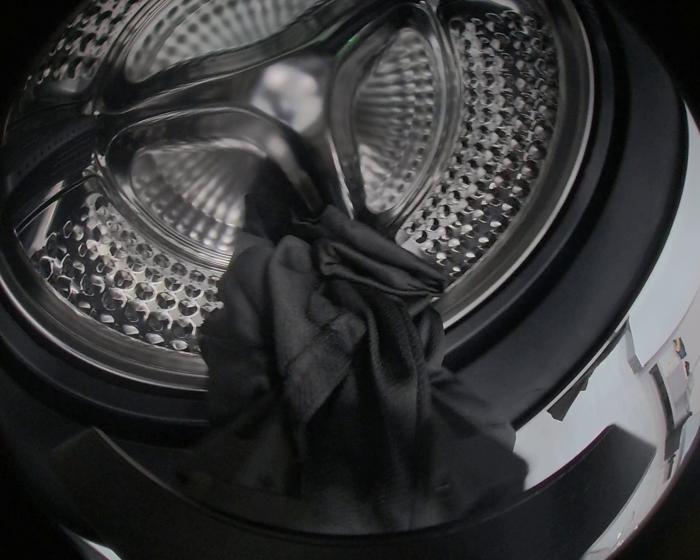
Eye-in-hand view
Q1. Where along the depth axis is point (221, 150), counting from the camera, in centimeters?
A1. roughly 16.6 cm

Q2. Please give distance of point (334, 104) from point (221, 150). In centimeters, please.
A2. roughly 13.8 cm

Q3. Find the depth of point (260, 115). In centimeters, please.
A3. roughly 14.9 cm

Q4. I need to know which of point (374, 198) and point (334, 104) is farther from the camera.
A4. point (374, 198)

